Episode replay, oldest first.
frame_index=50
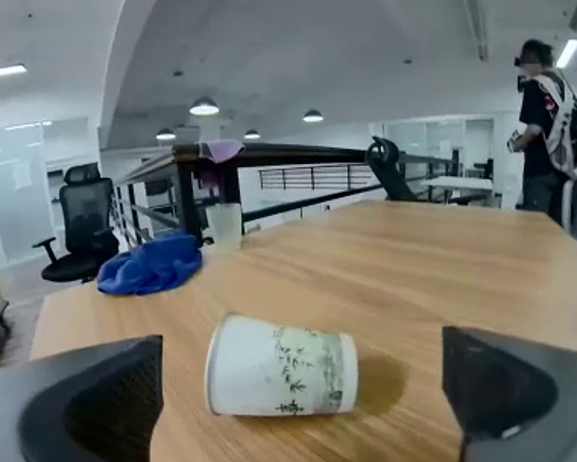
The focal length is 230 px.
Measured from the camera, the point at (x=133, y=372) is 8.7 cm away.
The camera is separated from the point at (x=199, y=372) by 18.4 cm.
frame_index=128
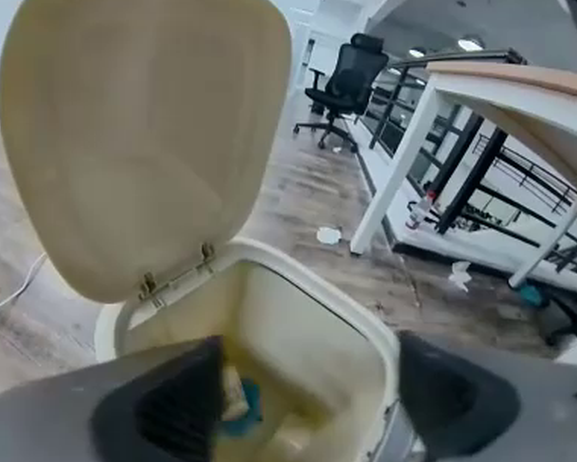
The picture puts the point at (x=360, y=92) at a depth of 196.1 cm.
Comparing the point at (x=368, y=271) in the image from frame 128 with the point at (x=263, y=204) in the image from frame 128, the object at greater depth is the point at (x=263, y=204) in the image from frame 128.
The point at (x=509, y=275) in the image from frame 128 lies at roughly 105.1 cm from the camera.
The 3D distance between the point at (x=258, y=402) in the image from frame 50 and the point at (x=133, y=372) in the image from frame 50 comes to 7.1 cm.
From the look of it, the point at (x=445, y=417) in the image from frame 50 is 11.2 cm from the camera.
